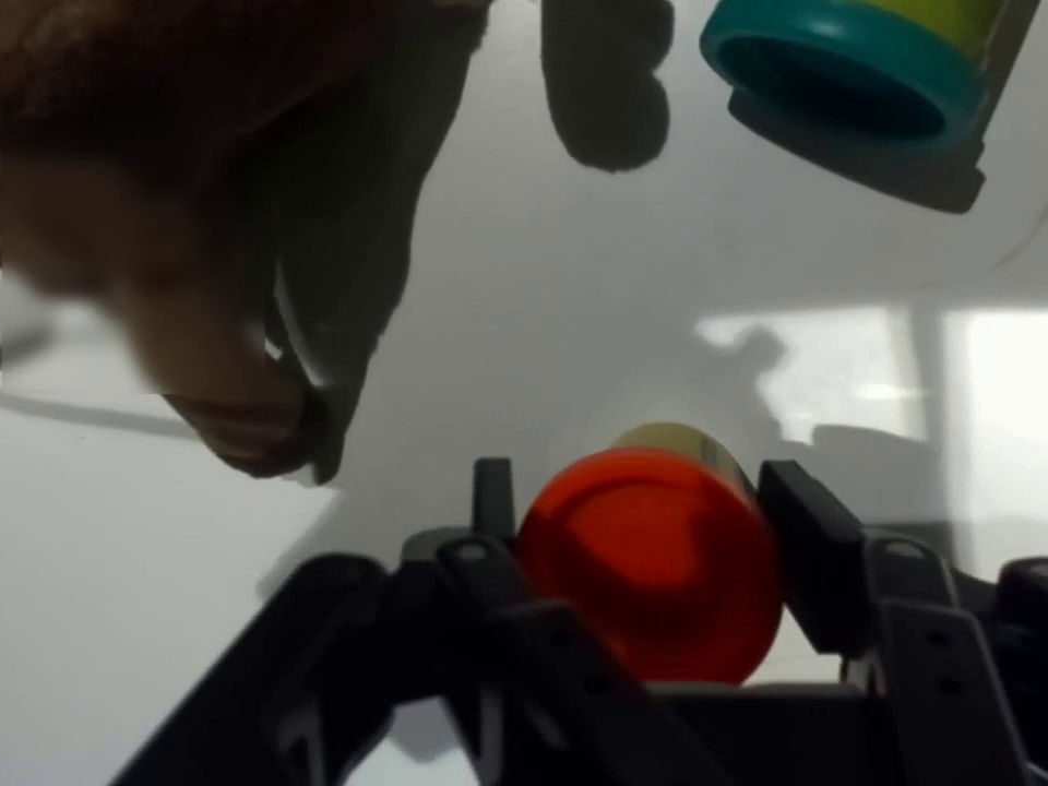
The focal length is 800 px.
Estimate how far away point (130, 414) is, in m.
0.26
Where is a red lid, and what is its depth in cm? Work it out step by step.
Pixel: (646, 542)
Endpoints: (563, 471), (766, 651)
Apparent size = √((766 - 563)² + (651 - 471)²) = 271 px
Real size ≈ 4.7 cm
Depth = focal length × real size / apparent size = 800 × 4.7 / 271 = 13.9 cm
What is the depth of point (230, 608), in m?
0.26
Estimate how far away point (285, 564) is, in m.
0.25
